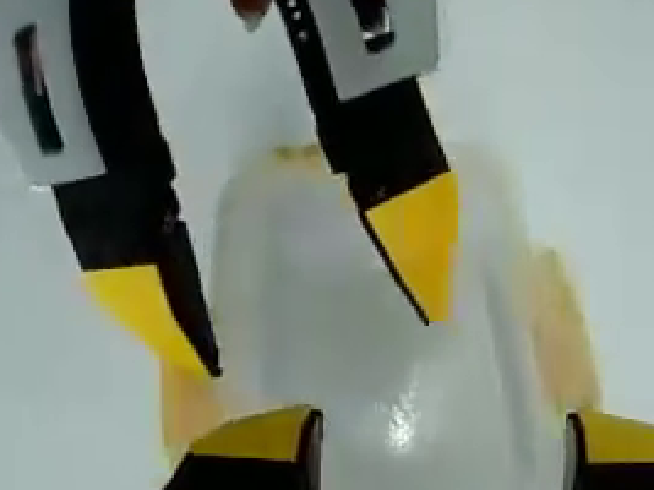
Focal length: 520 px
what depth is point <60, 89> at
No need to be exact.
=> 96 mm or so.
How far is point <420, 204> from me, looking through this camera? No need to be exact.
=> I'd say 125 mm.
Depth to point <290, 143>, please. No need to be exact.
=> I'd estimate 292 mm.
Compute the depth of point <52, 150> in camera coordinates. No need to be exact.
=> It's 103 mm away.
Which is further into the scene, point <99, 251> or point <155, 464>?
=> The more distant is point <155, 464>.
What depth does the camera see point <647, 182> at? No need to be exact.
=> About 244 mm.
